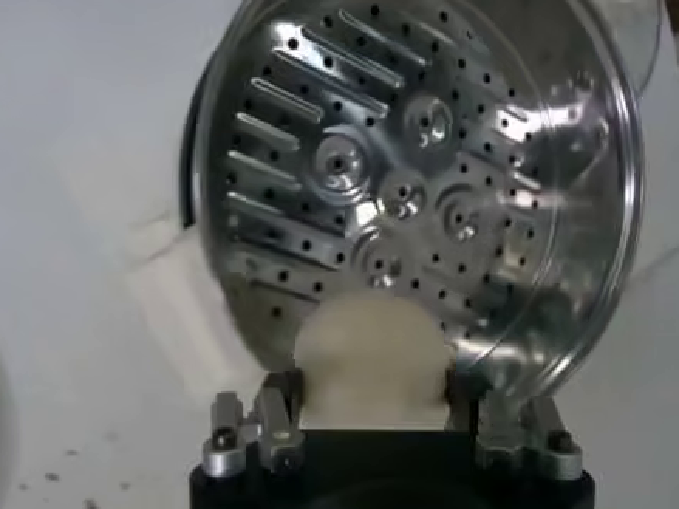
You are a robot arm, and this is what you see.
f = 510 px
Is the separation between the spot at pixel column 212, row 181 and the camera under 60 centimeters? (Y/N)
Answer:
Y
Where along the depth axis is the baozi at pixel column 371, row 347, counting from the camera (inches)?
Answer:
8.9 inches
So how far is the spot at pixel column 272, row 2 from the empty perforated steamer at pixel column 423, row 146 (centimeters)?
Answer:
13.9 centimeters
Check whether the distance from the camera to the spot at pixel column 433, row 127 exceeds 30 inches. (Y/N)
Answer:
N
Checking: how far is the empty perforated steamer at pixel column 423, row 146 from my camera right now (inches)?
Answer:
14.2 inches
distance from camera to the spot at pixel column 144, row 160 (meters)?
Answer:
0.423 meters
